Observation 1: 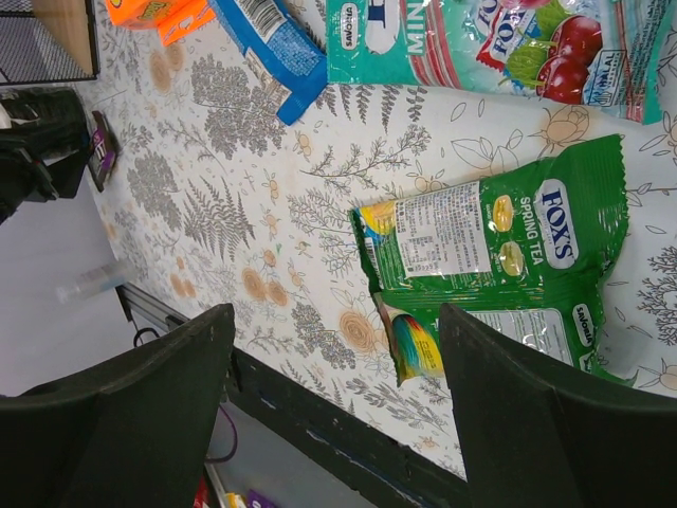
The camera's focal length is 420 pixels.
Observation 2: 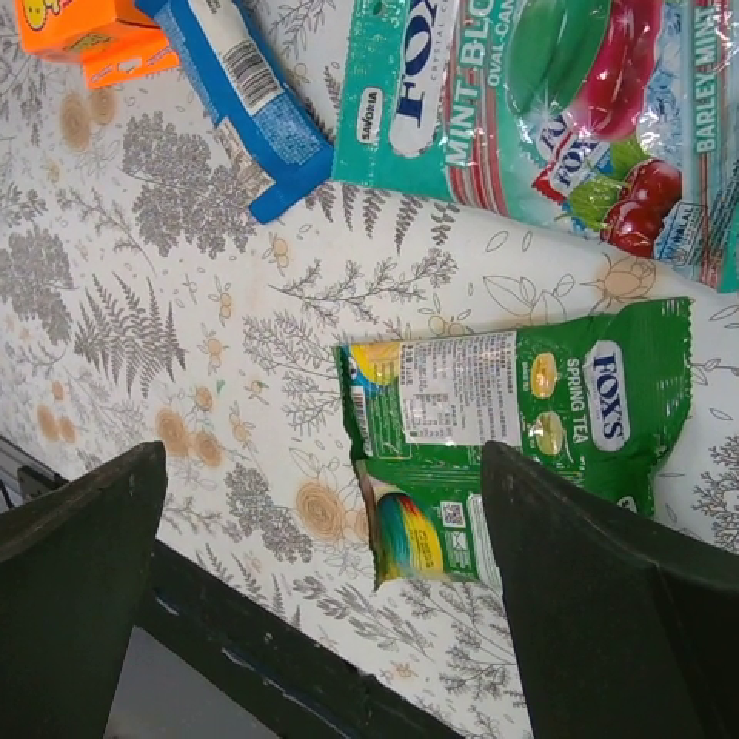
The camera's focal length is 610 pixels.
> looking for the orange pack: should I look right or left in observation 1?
Left
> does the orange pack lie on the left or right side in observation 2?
Left
